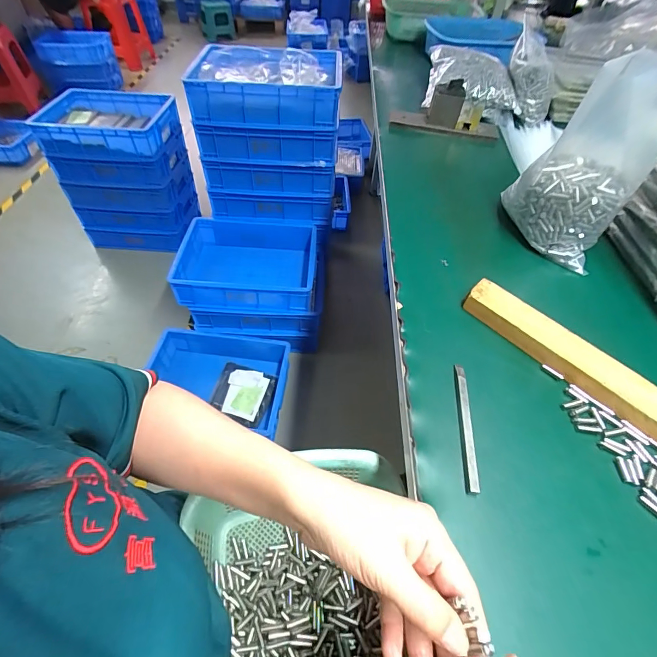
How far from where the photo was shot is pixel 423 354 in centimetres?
39.4

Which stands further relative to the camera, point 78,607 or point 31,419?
point 31,419

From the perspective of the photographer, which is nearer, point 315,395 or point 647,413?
point 647,413

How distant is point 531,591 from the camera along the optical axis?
0.283m

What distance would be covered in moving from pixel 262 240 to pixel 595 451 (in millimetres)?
1088

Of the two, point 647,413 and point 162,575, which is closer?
point 162,575

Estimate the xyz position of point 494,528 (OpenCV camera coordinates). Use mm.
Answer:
(127, 153, 304)

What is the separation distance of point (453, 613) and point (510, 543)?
0.355ft

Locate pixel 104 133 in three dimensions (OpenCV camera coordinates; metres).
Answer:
(-0.722, -0.632, 1.153)

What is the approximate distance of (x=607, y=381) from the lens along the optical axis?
0.373 meters

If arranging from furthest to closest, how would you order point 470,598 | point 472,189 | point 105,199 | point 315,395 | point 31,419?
point 105,199, point 315,395, point 472,189, point 470,598, point 31,419

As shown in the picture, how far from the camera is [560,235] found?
47.7 cm

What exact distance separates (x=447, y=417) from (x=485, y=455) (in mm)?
43

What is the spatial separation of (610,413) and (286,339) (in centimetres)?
94.2

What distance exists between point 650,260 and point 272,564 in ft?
1.856

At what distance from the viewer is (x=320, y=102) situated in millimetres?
932

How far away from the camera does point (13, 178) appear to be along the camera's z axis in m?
1.769

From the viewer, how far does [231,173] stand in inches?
42.87

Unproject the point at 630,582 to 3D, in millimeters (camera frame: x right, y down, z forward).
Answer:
(218, 182, 290)

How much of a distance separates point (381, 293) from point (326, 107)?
2.066 feet

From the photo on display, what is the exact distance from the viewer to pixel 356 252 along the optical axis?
61.27 inches

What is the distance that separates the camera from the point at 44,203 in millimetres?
1694

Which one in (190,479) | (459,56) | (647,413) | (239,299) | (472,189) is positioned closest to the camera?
(190,479)
